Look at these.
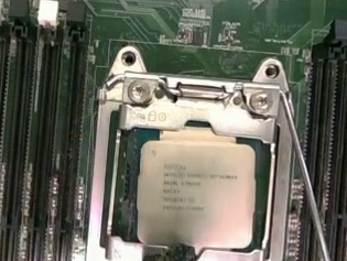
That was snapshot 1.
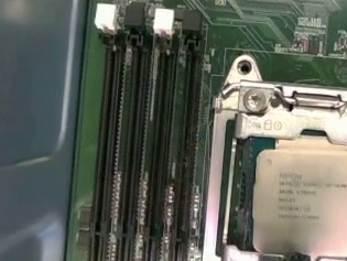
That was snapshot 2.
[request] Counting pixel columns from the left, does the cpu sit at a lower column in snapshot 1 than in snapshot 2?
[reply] yes
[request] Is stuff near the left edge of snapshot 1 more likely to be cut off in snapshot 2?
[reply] no
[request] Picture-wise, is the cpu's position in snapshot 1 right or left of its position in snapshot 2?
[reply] left
